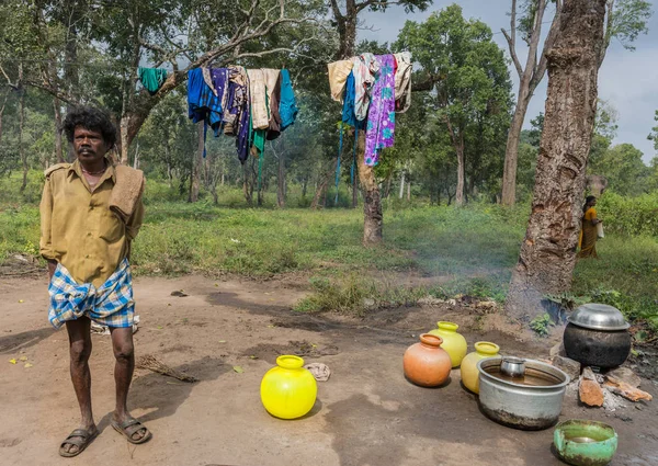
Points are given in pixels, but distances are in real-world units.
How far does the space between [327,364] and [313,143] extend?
111ft

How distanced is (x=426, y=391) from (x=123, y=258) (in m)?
2.58

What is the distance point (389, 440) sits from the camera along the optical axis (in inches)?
121

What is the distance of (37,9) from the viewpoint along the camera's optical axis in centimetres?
1282

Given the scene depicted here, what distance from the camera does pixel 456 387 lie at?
405cm

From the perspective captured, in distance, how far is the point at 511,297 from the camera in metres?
5.68

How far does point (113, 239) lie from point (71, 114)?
0.75 meters

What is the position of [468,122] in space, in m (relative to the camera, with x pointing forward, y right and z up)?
(28.08, 8.34, 6.61)

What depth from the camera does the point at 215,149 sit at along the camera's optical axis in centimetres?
3984

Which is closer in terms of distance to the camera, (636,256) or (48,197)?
(48,197)

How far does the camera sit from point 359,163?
37.0ft

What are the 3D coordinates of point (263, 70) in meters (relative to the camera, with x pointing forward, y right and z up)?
(6.84, -0.95, 2.36)

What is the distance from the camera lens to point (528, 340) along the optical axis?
5234mm

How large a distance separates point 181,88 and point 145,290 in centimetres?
1329

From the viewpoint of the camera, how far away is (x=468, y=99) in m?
27.9

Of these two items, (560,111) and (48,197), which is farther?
(560,111)

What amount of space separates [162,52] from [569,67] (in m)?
11.5

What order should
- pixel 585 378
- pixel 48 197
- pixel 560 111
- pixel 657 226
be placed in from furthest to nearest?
pixel 657 226 > pixel 560 111 > pixel 585 378 > pixel 48 197

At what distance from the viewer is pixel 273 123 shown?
6863 millimetres

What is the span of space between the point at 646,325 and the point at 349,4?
31.4ft

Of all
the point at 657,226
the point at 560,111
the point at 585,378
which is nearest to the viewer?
the point at 585,378

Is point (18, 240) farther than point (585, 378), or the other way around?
point (18, 240)

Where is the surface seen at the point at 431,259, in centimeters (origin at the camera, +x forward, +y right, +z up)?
(1013, 221, -57)
